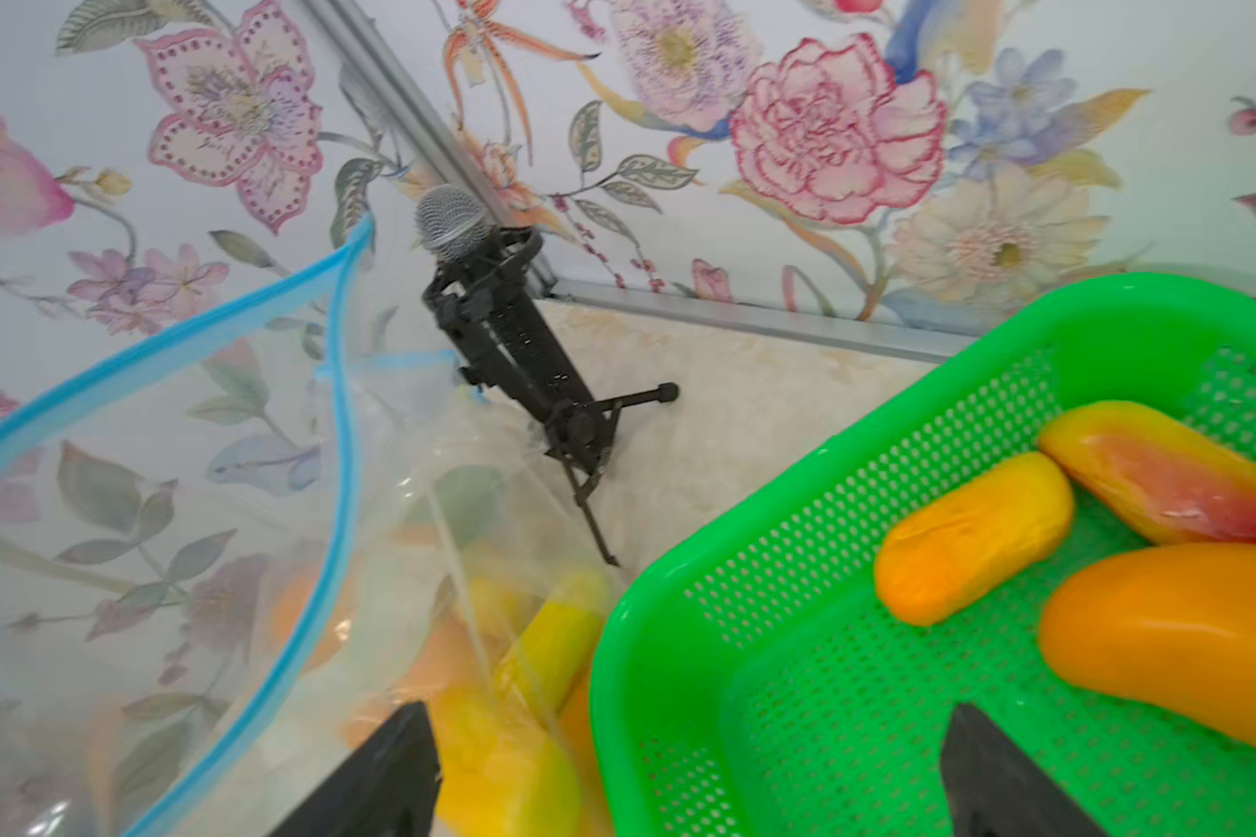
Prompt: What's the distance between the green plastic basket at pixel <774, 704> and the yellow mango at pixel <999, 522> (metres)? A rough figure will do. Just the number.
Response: 0.16

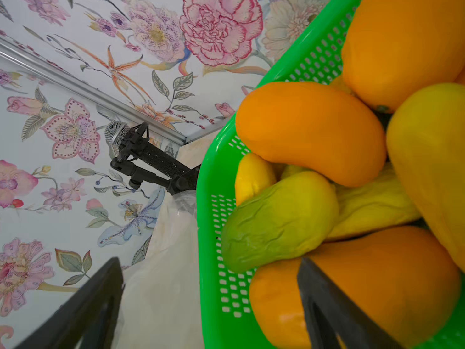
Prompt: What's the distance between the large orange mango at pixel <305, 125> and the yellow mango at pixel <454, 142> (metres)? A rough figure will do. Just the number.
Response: 0.08

